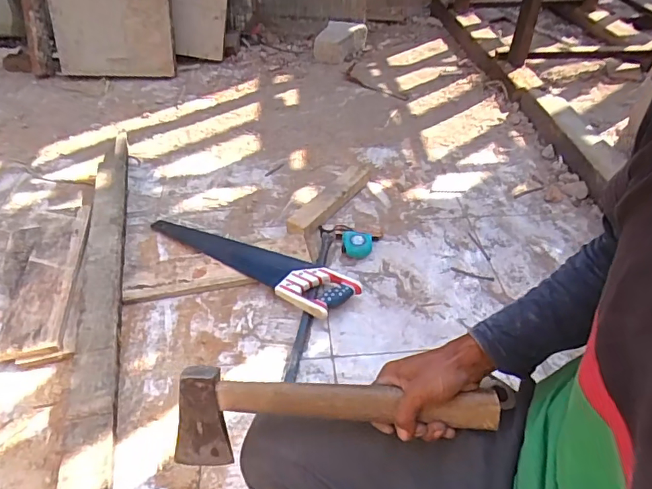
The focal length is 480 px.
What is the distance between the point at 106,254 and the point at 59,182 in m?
0.455

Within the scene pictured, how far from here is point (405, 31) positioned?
2229 mm

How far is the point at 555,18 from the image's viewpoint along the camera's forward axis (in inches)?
90.17

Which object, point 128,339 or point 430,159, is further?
point 430,159

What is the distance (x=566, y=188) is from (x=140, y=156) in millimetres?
1251

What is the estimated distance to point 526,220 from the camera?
4.144 ft

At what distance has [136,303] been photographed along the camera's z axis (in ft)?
3.329

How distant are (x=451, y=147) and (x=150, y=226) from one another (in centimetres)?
92.0

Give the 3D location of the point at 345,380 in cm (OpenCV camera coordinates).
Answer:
(3.6, 25.5, 90.0)

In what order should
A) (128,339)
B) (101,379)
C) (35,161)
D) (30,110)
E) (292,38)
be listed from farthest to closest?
1. (292,38)
2. (30,110)
3. (35,161)
4. (128,339)
5. (101,379)

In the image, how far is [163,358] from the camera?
0.918m

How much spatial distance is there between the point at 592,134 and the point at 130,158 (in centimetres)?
141.6

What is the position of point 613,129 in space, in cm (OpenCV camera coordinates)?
(95.9, -38.2, 160.5)

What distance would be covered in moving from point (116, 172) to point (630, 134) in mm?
1589

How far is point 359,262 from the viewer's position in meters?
1.127

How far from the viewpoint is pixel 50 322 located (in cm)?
93.4

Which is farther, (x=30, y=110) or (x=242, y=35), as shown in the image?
(x=242, y=35)

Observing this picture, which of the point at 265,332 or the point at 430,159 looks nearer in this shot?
the point at 265,332

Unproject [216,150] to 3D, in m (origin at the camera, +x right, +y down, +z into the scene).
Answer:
(-0.333, -0.288, 1.466)

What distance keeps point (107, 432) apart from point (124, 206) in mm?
606

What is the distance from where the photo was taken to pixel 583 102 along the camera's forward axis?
1.795m

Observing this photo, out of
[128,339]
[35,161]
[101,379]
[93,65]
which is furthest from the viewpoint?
[93,65]

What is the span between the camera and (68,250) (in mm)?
1079
